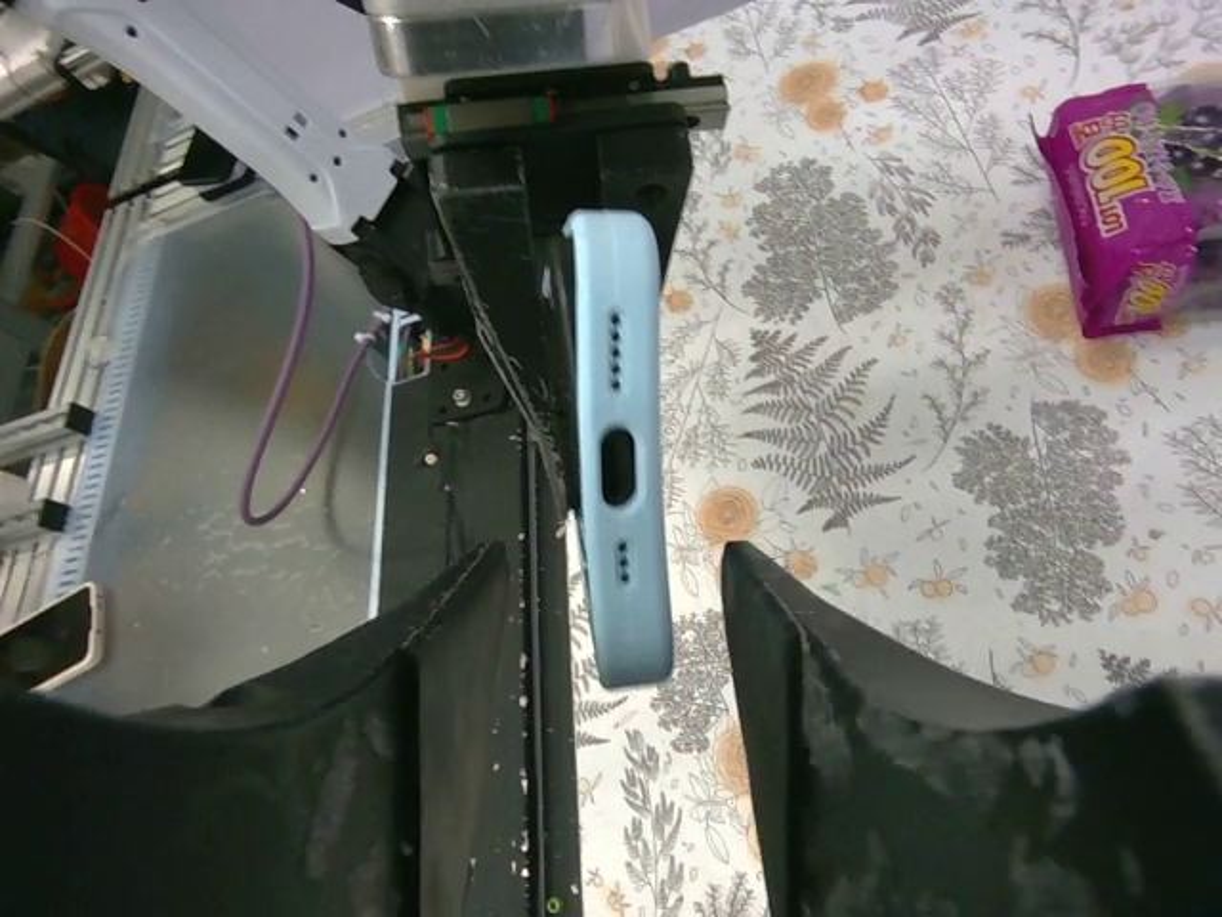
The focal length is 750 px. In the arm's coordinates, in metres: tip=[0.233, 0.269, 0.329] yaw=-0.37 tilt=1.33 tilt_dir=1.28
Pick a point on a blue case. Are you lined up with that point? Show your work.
Blue case: at (617, 276)
Going straight down, the gripper lands at: (807, 728)
Error right in the picture: about 0.022 m, after correcting for the viewing angle (in raw pixels, the point is left of the landing spot)
Error up in the picture: about 0.023 m
Picture right, in the arm's axes = (cos(yaw), sin(yaw)) = (cos(-0.37), sin(-0.37)) = (0.932, -0.362)
Picture up, in the arm's axes = (-sin(yaw), cos(yaw)) = (0.362, 0.932)
Move = error right * picture right + error up * picture up = 0.022 * (0.932, -0.362) + 0.023 * (0.362, 0.932) = (0.029, 0.013) m
Target = tip + move = (0.233, 0.269) + (0.029, 0.013) = (0.262, 0.282) m
Length of the move = sqrt(0.029^2 + 0.013^2) = 0.032 m
Lined up (within 0.02 m)? 0.032 >= 0.02, so no
